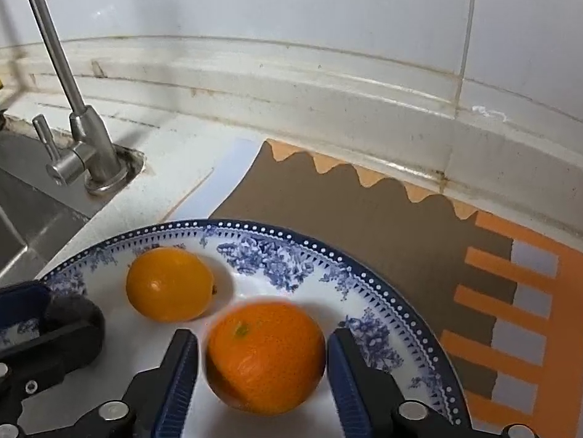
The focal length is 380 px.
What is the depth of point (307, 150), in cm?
22.2
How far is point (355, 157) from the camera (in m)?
0.215
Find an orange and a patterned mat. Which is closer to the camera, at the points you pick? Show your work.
Orange: pixel (266, 355), depth ~ 10.8 cm
Patterned mat: pixel (565, 306), depth ~ 13.9 cm
Comparison: 10.8 < 13.9
Closer: orange
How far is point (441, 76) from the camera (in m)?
0.178
